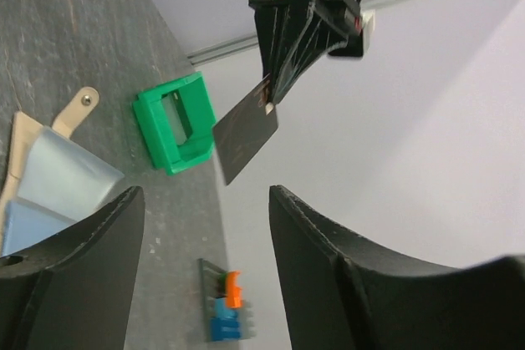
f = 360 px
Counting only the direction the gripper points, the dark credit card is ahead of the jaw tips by 109 mm.
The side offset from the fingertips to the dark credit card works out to 28 mm to the right.
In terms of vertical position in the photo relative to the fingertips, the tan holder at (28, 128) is further up.
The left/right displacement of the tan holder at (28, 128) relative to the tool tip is 145 mm to the left.
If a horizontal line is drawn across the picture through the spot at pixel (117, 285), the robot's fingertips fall above it.
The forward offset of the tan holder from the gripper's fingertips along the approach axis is 115 mm.
